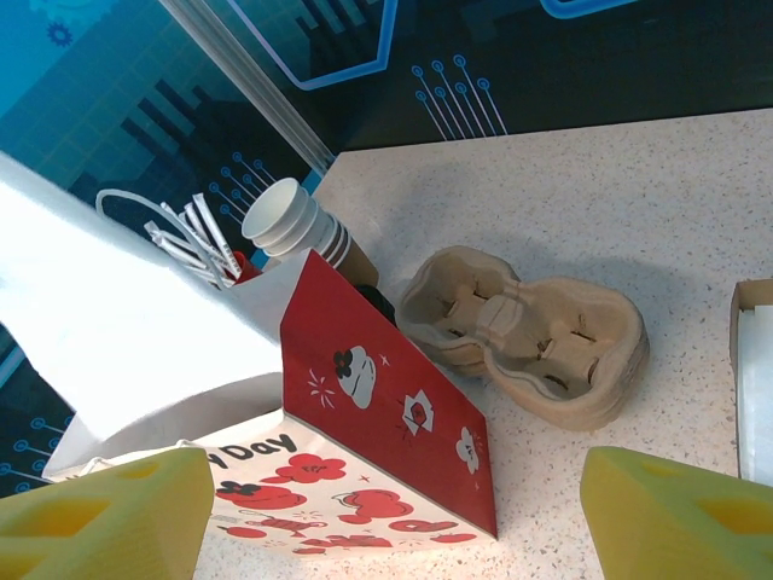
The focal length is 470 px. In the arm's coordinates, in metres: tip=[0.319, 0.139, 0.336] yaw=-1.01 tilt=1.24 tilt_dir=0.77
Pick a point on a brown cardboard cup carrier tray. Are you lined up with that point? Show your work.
Brown cardboard cup carrier tray: pixel (521, 332)
Spot straight below the gripper: below the image
Error right in the image ~ -0.024 m
Error up in the image ~ 0.197 m
Image right, in the arm's axes = (cos(yaw), sin(yaw)) = (cos(-1.01), sin(-1.01)) = (0.532, -0.847)
Image up, in the arm's axes = (-sin(yaw), cos(yaw)) = (0.847, 0.532)
Move = error right * image right + error up * image up = -0.024 * (0.532, -0.847) + 0.197 * (0.847, 0.532) = (0.154, 0.125) m
Target = tip + move = (0.319, 0.139) + (0.154, 0.125) = (0.473, 0.264) m
Distance to move = sqrt(0.154**2 + 0.125**2) = 0.198 m
Lined up (within 0.02 m)? 0.198 >= 0.02, so no
